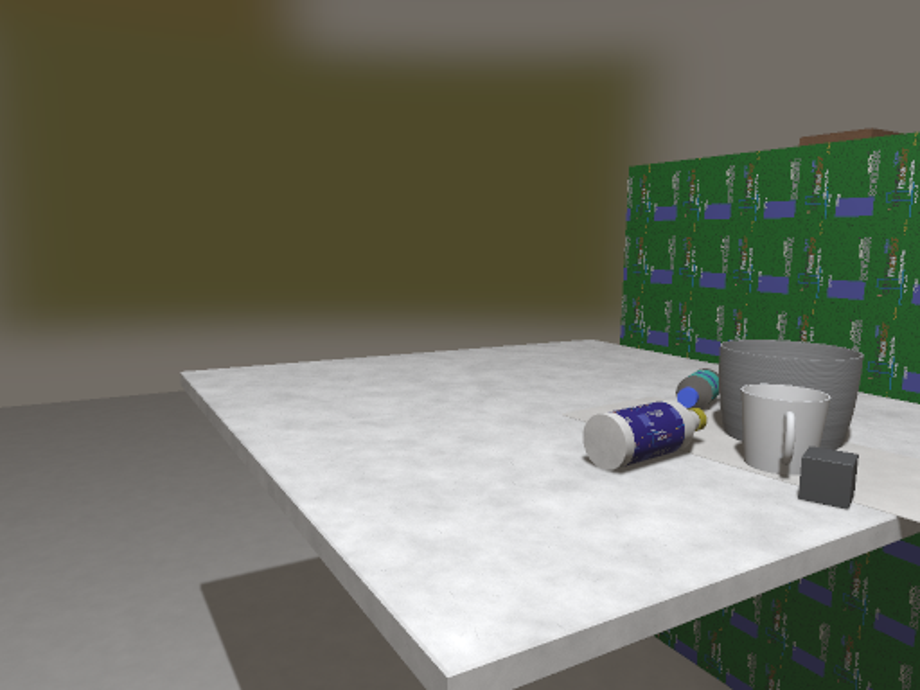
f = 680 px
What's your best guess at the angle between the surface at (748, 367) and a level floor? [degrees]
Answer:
89 degrees.
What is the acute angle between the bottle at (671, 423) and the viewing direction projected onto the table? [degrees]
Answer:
53 degrees.
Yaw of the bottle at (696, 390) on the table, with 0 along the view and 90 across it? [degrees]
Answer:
32 degrees.
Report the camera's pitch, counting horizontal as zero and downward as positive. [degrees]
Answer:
9 degrees.
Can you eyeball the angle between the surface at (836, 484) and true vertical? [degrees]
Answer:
0 degrees.
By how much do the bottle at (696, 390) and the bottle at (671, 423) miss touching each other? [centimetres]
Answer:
14.0 cm.
